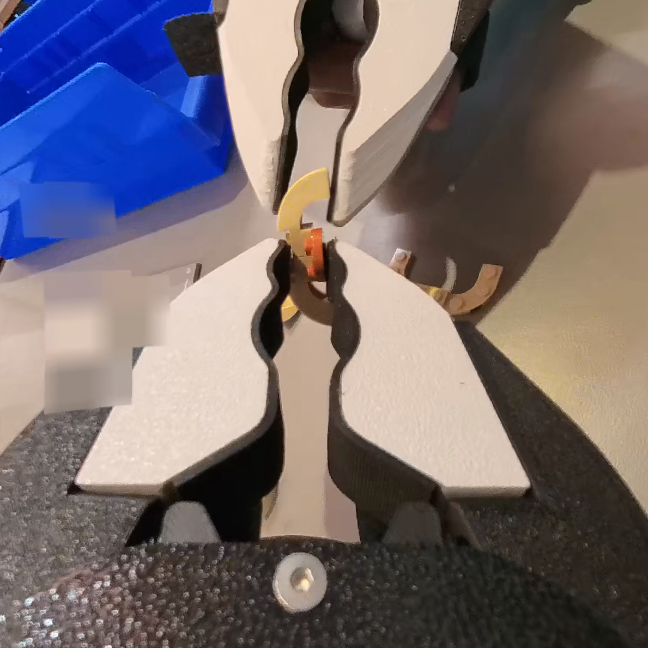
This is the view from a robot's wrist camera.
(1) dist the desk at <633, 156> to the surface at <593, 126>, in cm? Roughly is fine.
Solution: 2
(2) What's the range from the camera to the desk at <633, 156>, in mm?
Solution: 170
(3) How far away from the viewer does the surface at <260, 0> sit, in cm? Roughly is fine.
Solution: 12
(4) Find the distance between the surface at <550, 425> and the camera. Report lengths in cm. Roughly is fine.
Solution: 8
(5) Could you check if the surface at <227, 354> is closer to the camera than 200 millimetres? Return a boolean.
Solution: True
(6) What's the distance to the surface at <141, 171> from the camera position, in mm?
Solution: 288
